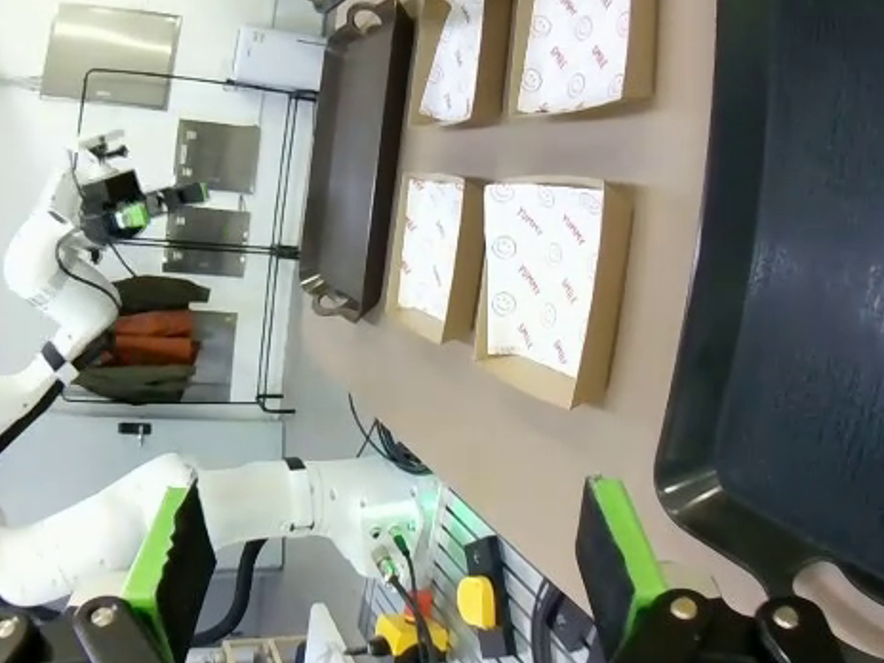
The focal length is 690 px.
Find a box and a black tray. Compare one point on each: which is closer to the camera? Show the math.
Box: pixel (576, 69), depth ≈ 46.8 cm
Black tray: pixel (364, 80), depth ≈ 88.7 cm
Compare the depths: 46.8 < 88.7
Closer to the camera: box
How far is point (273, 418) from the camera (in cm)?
441.2
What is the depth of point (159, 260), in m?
4.062
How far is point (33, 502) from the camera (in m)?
3.926
